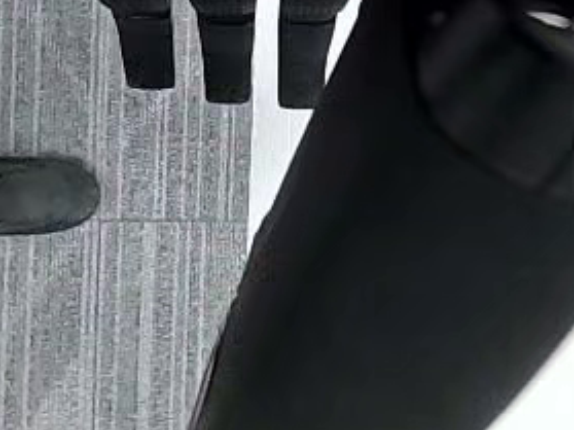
**Question:** Checking: how far is the spot at pixel column 91, row 126 from my camera right now? Reply in plain English.
**Answer:** It's about 55.3 cm away.

**Question:** Let me check the distance from the spot at pixel column 87, row 231 to the spot at pixel column 175, row 239. Reply in plain English.
**Answer:** Best guess: 8.4 cm.

**Question:** How far does the camera sit from the spot at pixel column 161, row 103? Reply in plain English.
**Answer:** That's 57.8 cm.

